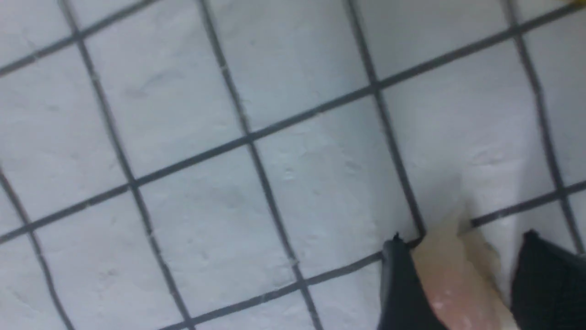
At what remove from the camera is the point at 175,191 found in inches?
5.98

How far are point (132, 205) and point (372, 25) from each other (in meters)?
0.106

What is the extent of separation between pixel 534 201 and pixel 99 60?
0.519ft

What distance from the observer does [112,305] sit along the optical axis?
0.527ft

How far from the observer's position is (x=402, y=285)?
0.299ft

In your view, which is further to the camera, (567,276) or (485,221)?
(485,221)

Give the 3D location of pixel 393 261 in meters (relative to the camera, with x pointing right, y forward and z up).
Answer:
(0.023, 0.103, -0.022)

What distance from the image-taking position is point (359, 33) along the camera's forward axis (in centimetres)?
13.8

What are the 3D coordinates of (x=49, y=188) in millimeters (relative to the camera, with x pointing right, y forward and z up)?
(-94, 156, -6)

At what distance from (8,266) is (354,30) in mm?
158

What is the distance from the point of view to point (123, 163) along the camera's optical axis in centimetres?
15.2

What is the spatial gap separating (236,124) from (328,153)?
0.111 feet

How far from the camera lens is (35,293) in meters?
0.163

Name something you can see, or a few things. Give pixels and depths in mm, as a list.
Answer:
- pink-cream dumpling [453, 279]: 139 mm

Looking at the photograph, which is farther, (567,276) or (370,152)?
(370,152)

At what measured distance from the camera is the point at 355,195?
5.74 inches

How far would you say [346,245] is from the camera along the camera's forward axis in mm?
149
